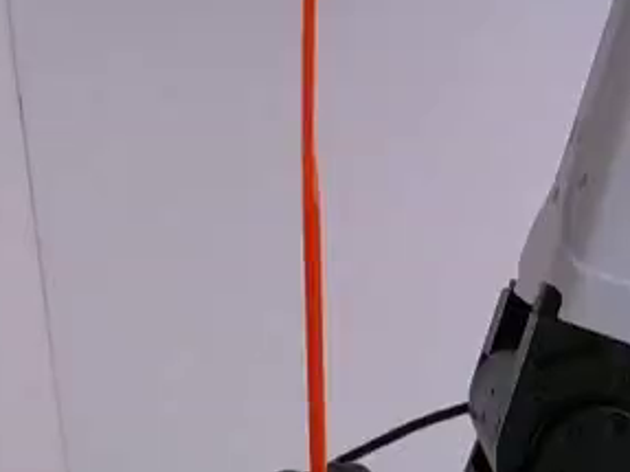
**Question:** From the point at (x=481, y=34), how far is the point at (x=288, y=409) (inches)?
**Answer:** 16.2 inches

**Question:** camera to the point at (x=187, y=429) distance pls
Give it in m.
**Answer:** 0.885 metres

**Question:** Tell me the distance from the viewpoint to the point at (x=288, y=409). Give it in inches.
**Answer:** 34.5 inches

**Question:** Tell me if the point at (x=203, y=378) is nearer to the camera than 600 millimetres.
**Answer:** No

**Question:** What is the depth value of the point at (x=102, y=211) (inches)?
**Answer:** 32.7 inches

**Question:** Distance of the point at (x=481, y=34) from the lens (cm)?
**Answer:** 77.9 centimetres

